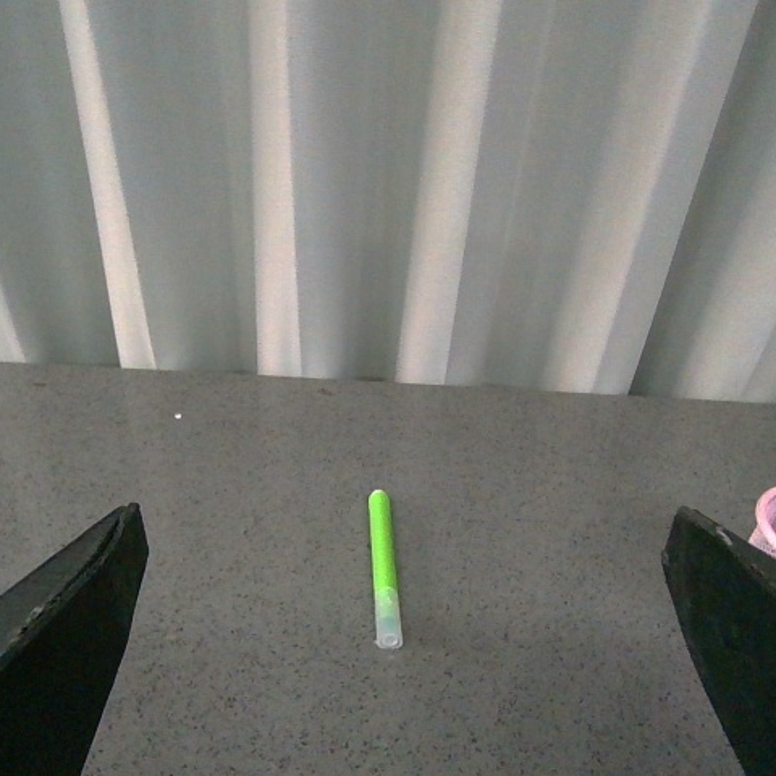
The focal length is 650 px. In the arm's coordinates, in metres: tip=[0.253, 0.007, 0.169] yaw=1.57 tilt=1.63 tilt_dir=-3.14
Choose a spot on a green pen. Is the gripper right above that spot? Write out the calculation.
Green pen: at (383, 566)
Spot straight below the gripper: below the picture
Offset right in the picture ≈ 0.027 m
Offset up in the picture ≈ 0.260 m
Picture right, in the arm's axes = (cos(yaw), sin(yaw)) = (cos(1.57), sin(1.57)) = (0.001, 1.000)
Picture up, in the arm's axes = (-sin(yaw), cos(yaw)) = (-1.000, 0.001)
Move = offset right × picture right + offset up × picture up = 0.027 × (0.001, 1.000) + 0.260 × (-1.000, 0.001) = (-0.260, 0.027) m
New position = tip + move = (0.253, 0.007) + (-0.260, 0.027) = (-0.007, 0.034) m
Distance to move = √((-0.260)² + 0.027²) = 0.261 m
Lined up (within 0.02 m)? 0.261 ≥ 0.02, so no
